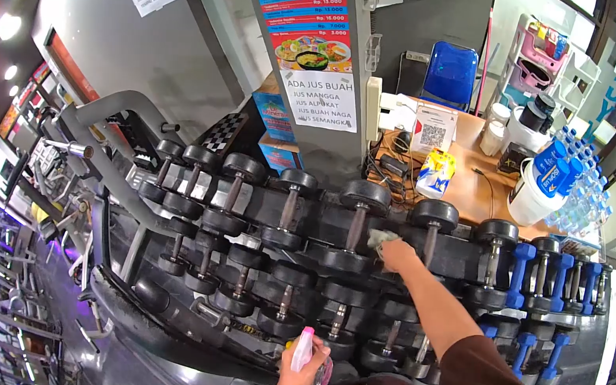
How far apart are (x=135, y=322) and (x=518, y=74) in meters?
2.310

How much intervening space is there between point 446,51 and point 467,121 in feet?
2.905

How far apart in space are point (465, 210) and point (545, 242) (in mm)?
323

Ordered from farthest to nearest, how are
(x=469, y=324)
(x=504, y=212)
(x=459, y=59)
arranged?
(x=459, y=59) > (x=504, y=212) > (x=469, y=324)

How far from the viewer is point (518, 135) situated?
0.681 meters

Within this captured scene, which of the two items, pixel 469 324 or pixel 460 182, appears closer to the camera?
pixel 469 324

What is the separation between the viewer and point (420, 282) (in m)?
0.431

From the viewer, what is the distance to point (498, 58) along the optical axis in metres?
2.456

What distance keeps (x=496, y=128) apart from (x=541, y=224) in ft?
1.485

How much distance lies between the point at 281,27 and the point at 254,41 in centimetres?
51.0

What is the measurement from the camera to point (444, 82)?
1.483 meters

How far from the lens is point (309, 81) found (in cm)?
63.5

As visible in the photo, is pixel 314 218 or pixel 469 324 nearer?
pixel 469 324

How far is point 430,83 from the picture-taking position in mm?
1572

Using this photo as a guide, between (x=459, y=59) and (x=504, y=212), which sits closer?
(x=504, y=212)

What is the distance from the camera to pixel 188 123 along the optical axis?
149.5 cm

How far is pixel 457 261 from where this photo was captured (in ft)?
1.926

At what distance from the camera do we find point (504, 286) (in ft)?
1.728

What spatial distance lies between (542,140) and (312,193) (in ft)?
3.081

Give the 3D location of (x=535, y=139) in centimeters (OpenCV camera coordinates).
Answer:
(86.1, -22.2, 61.0)

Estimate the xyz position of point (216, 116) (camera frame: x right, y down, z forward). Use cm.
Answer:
(-53.2, -43.6, 128.5)

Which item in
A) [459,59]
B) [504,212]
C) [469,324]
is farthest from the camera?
[459,59]

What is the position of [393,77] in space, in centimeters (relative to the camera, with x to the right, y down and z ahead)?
(77.3, -108.5, 198.2)
